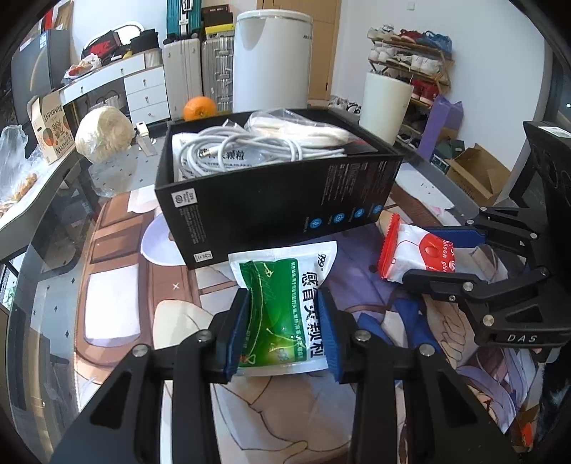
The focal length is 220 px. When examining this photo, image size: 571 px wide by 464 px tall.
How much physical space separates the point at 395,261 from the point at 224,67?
186.2 cm

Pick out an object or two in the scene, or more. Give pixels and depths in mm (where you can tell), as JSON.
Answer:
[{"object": "printed cartoon mat", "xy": [117, 307], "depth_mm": 123}, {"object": "coiled white cable", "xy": [228, 148]}]

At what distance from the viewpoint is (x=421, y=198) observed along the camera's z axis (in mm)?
239

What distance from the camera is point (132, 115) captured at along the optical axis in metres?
1.279

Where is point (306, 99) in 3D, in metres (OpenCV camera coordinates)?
(0.041, -0.256, 0.350)

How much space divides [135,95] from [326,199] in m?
1.933

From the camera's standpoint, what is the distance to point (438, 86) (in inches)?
35.07

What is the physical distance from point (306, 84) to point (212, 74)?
5.023ft

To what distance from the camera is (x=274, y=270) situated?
128 millimetres

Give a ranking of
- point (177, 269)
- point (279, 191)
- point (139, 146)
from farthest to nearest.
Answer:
point (139, 146), point (177, 269), point (279, 191)

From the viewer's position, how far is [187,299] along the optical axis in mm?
136

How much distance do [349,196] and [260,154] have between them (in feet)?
0.236

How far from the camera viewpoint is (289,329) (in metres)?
0.107

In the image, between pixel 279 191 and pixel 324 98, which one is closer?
pixel 279 191

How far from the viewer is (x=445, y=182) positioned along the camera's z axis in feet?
0.951

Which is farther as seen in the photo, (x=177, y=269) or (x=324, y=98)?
(x=324, y=98)

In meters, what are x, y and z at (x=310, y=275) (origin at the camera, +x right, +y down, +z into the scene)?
(0.015, 0.022, 0.124)

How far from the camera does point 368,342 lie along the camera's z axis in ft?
0.241
